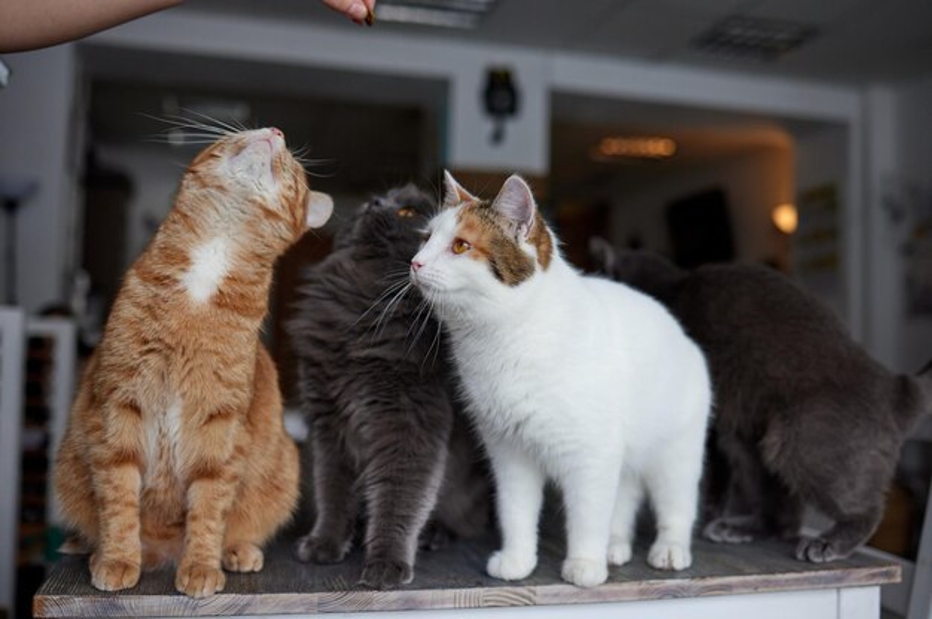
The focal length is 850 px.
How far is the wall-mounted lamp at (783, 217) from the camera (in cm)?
644.1
